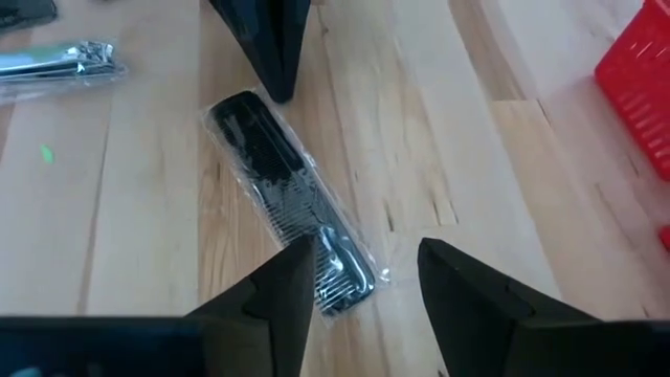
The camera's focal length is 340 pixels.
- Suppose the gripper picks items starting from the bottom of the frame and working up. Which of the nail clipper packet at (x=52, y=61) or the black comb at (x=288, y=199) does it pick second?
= the nail clipper packet
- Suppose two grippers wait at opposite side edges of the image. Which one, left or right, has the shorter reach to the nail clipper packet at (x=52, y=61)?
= left
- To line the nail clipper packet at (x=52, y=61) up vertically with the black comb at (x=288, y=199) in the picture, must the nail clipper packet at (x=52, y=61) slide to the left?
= no
